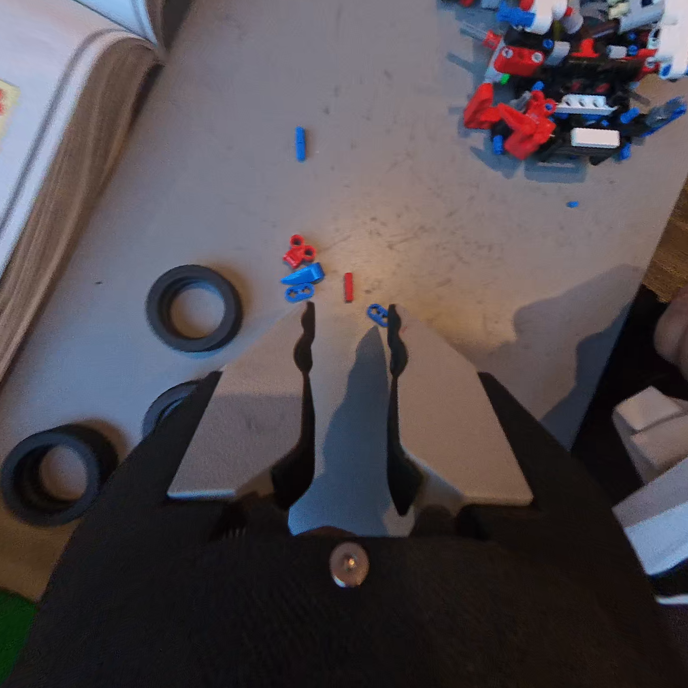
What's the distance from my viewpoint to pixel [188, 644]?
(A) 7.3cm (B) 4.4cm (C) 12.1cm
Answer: (B)
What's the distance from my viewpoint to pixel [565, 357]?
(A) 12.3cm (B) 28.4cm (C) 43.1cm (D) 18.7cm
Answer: (D)
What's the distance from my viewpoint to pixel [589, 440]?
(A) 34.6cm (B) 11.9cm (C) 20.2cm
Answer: (C)
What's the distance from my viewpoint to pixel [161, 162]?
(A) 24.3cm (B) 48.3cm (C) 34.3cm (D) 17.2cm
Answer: (D)
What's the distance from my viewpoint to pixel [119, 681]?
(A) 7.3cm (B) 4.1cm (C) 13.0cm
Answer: (B)
